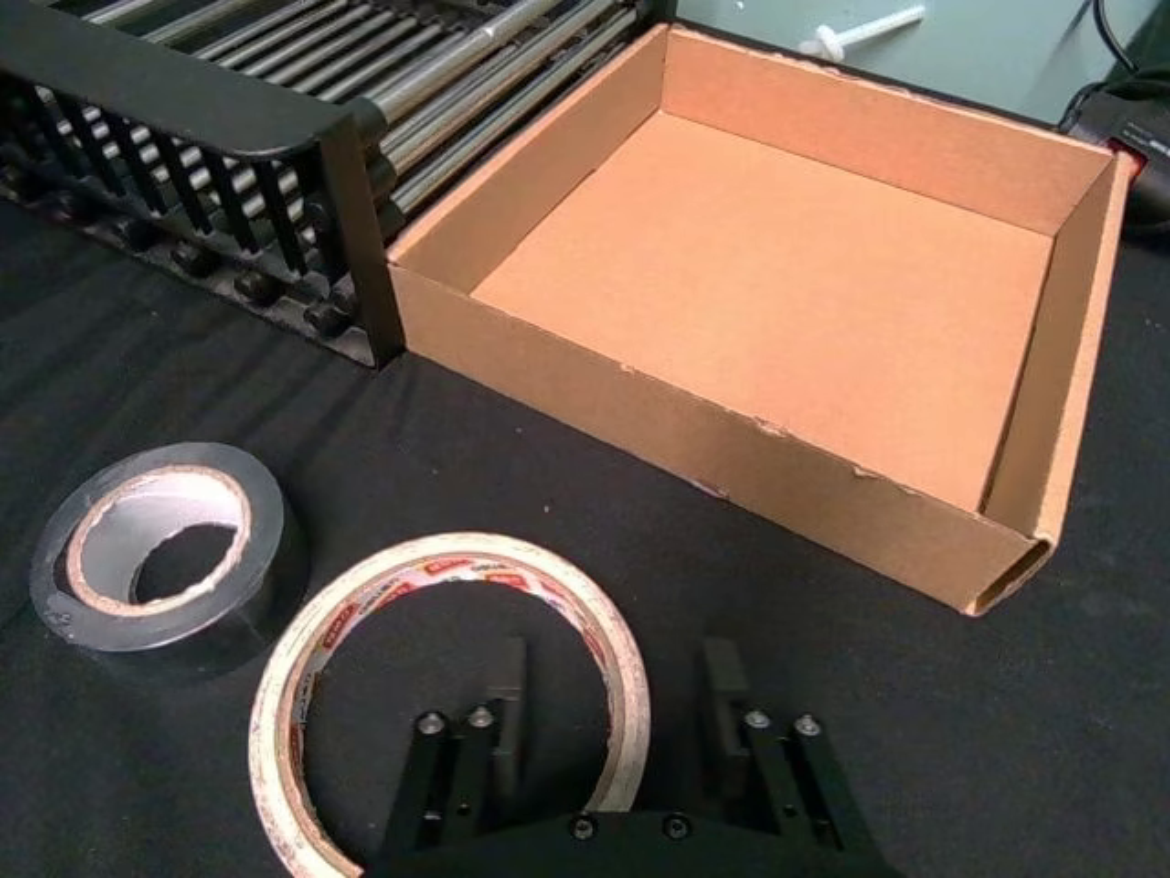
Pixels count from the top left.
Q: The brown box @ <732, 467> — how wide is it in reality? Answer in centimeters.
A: Approx. 20.3 centimeters.
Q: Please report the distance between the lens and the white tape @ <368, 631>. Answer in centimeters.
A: Approx. 19.1 centimeters.
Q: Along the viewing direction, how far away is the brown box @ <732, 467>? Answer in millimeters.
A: Approx. 206 millimeters.
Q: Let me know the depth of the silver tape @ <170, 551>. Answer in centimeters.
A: Approx. 20.3 centimeters.
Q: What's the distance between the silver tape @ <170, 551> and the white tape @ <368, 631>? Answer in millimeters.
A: Approx. 65 millimeters.
